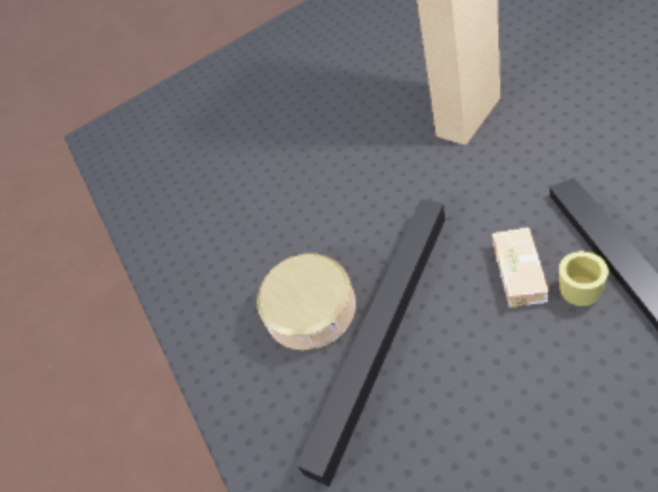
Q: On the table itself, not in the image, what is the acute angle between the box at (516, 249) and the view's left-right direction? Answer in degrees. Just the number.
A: 88
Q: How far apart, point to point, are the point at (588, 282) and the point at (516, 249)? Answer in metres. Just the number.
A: 0.063
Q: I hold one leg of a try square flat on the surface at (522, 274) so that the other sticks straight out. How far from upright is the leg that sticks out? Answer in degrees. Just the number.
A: 0
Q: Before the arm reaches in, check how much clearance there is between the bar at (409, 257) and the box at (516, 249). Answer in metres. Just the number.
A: 0.051
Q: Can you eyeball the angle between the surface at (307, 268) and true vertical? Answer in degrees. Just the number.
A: 90
